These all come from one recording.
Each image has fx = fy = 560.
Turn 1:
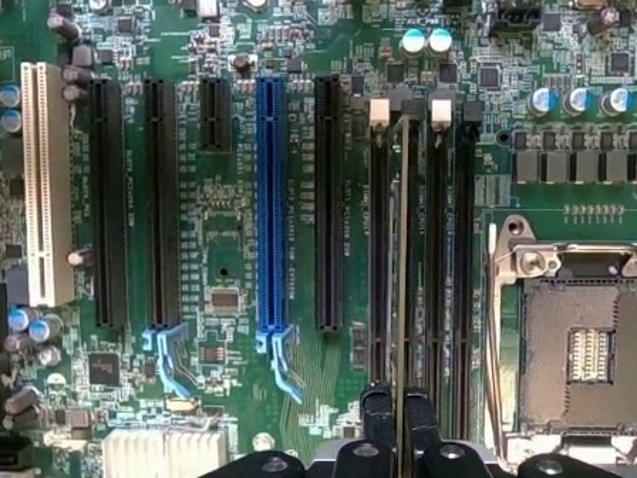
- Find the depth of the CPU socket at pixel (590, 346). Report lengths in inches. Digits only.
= 7.8
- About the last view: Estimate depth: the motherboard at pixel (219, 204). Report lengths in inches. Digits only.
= 8.3
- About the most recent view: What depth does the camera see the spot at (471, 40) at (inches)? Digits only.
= 7.8
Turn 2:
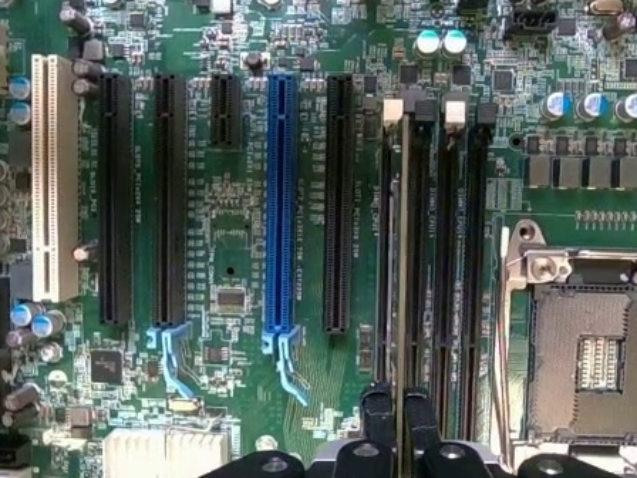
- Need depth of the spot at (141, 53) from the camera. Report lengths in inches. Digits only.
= 8.2
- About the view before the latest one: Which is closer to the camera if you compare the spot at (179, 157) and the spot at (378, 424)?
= spot at (378, 424)
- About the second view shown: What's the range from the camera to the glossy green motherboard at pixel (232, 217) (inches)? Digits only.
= 8.2
